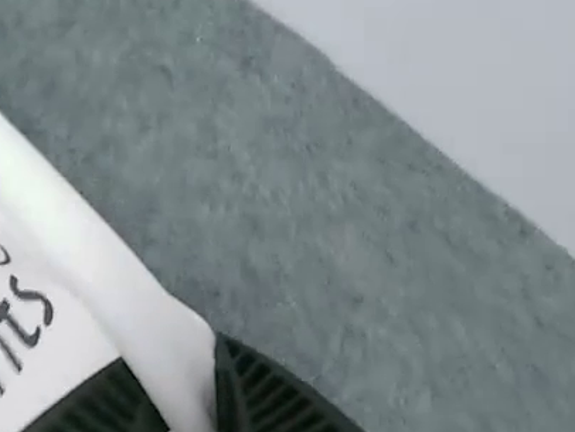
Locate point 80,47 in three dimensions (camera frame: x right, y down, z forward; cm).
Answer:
(-10.5, -8.5, 31.9)

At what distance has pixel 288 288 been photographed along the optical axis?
0.341 metres

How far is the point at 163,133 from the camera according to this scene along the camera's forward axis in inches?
12.96

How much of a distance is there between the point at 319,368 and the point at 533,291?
0.202 meters

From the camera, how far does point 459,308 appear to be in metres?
0.412

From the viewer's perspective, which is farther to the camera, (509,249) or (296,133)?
(509,249)

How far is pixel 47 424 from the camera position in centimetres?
9.3

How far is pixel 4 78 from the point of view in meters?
0.289

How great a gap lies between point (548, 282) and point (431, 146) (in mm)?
132

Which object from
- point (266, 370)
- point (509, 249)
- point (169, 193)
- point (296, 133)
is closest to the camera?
point (266, 370)

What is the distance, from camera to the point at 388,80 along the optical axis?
0.455 meters

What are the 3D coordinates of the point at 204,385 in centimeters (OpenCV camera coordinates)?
(-1.6, 3.2, 11.9)

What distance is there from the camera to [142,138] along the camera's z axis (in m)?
0.321

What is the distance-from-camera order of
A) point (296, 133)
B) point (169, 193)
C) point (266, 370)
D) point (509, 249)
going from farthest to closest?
point (509, 249), point (296, 133), point (169, 193), point (266, 370)

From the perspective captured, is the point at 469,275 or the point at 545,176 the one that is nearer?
the point at 469,275

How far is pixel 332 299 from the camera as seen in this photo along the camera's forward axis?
1.167 ft

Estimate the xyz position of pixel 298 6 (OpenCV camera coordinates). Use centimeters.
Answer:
(0.7, -14.0, 43.1)

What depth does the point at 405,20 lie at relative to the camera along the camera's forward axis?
0.423m

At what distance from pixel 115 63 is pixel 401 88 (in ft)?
0.704

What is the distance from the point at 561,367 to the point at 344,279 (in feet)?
0.616

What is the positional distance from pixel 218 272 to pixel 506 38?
9.51 inches

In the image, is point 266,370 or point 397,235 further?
point 397,235
